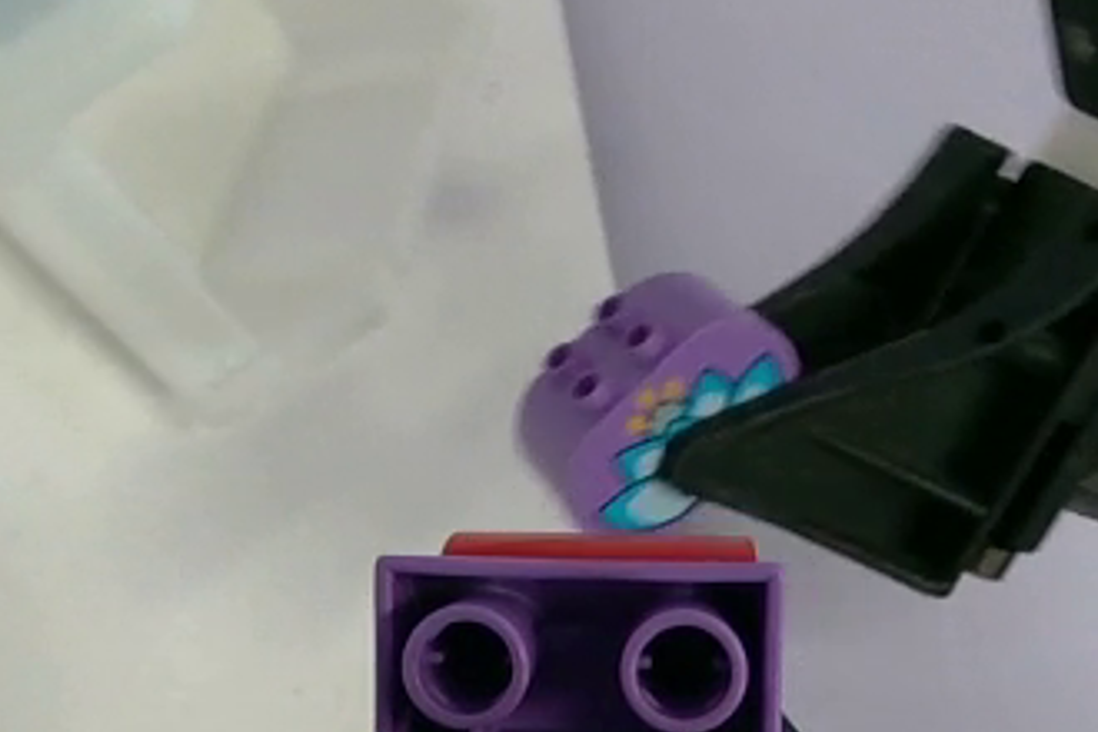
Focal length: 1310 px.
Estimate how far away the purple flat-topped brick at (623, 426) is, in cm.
29.2
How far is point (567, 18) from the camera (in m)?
0.787
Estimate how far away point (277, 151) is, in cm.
46.3
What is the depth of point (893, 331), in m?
0.347
